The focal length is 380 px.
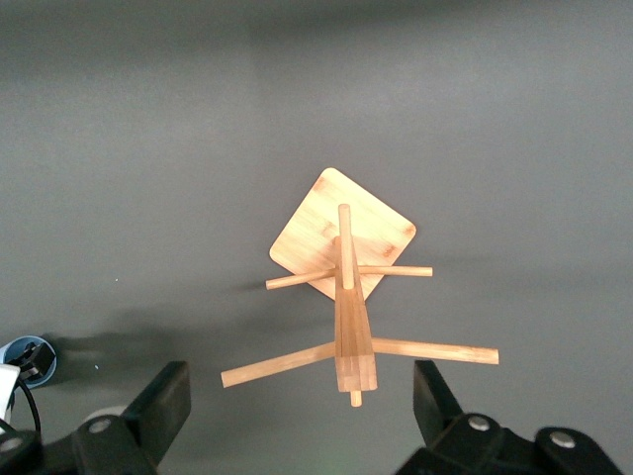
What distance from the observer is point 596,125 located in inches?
20.61

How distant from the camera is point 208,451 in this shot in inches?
25.96

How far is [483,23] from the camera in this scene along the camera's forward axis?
50.1cm

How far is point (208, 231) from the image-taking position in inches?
22.60

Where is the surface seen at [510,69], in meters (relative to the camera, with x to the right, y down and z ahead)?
(0.259, -0.228, 0.512)

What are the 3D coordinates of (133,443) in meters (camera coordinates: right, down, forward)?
(-0.047, 0.051, 0.095)

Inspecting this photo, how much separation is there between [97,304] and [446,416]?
632 mm

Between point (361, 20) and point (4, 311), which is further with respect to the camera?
point (4, 311)

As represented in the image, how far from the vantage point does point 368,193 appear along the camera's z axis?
546 mm

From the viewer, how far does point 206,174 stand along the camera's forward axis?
1.823 ft

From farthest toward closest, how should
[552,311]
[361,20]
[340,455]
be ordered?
[340,455], [552,311], [361,20]

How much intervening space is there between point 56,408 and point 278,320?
0.422 meters

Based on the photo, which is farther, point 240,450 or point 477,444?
point 240,450

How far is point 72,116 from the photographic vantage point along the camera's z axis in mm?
543

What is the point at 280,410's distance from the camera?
637mm

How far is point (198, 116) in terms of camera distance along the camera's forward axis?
538mm

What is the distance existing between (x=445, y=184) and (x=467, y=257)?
116mm

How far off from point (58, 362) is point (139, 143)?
1.293ft

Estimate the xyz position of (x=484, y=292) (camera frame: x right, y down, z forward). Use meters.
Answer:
(0.251, 0.081, 0.581)

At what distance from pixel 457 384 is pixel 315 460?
0.908ft

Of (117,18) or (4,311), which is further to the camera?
(4,311)

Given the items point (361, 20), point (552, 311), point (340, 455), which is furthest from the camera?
point (340, 455)

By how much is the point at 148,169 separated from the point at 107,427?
0.514 meters
